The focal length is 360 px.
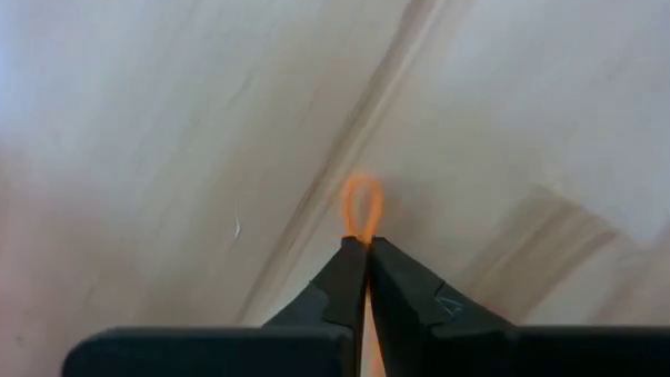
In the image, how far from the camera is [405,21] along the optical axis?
104mm

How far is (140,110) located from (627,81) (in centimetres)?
14.6

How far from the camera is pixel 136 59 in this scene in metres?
0.110

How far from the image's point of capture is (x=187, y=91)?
0.111m

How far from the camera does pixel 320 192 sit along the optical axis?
11.4cm

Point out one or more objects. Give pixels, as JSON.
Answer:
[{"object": "orange rubber band", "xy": [362, 206]}]

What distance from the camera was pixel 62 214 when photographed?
0.392ft

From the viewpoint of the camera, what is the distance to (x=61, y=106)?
11.3cm

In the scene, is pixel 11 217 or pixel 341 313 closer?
pixel 341 313

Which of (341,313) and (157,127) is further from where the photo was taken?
(157,127)

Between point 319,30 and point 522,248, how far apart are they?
92mm

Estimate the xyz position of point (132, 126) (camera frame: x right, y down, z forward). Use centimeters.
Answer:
(-6.4, -2.0, 11.3)

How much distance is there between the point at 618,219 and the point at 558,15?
2.53 inches

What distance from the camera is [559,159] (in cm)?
10.8

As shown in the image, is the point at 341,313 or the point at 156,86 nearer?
the point at 341,313

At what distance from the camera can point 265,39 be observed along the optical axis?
0.351ft

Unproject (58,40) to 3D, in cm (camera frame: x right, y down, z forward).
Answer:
(-8.5, -4.6, 11.0)

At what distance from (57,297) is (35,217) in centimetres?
2.9
